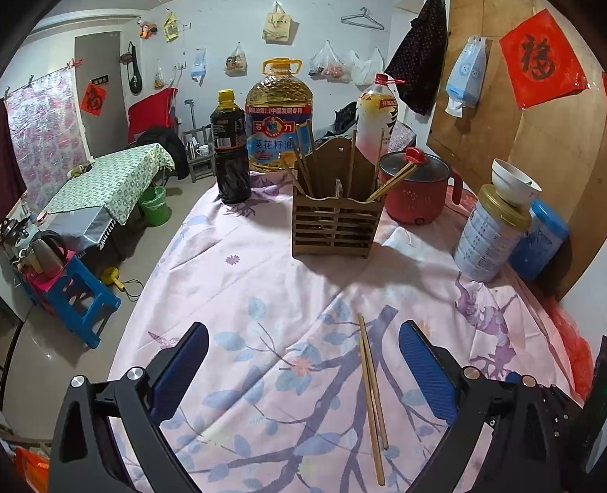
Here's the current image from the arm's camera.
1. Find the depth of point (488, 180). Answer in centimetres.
65.4 centimetres
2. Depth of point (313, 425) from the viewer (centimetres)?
22.3 centimetres
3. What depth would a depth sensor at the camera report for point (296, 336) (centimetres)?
31.4 centimetres
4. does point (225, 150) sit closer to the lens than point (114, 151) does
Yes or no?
yes
